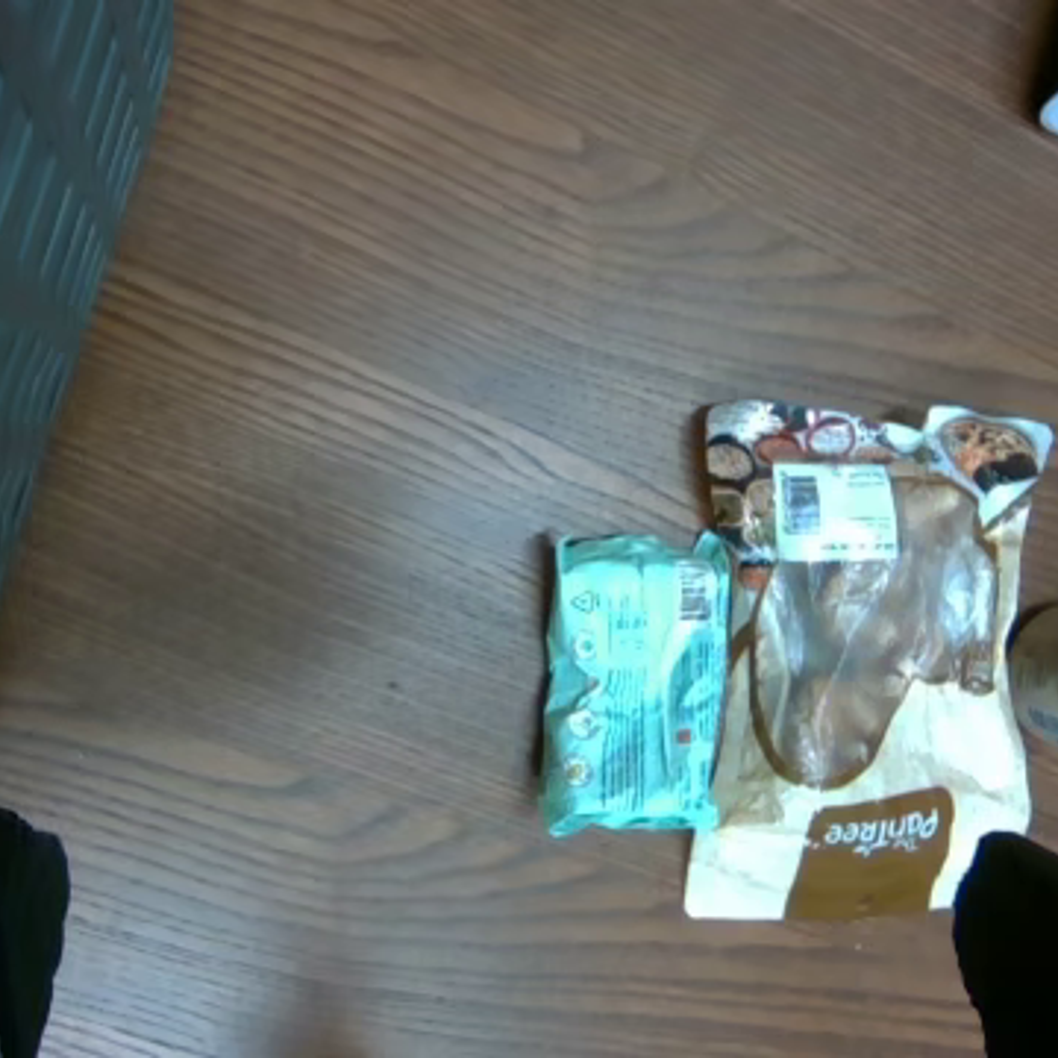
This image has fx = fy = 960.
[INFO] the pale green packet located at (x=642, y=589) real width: 70 mm.
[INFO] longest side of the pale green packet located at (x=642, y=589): 114 mm.
